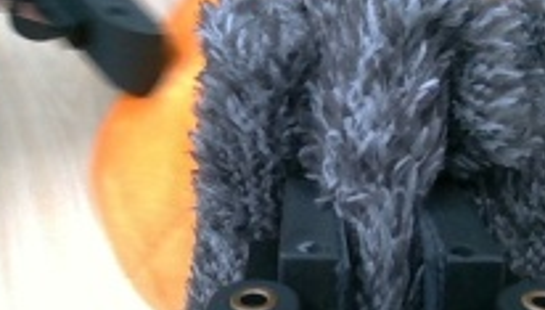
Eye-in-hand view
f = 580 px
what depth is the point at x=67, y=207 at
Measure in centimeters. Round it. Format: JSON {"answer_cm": 27}
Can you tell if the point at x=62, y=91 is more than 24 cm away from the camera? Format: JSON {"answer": true}
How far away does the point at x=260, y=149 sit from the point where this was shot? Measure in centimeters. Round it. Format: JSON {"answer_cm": 8}
